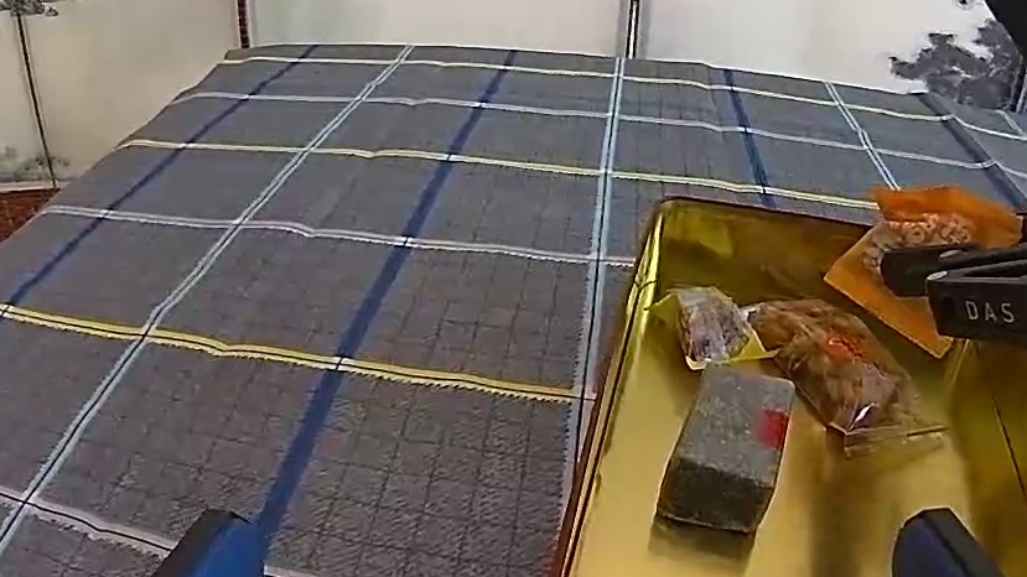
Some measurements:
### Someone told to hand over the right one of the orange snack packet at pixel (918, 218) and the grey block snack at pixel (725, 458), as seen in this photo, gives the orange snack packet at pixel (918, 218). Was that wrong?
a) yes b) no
b) no

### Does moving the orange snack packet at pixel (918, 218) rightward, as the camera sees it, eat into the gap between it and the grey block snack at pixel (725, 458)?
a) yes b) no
b) no

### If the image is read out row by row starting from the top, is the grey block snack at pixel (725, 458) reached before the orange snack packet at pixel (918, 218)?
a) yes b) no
b) no

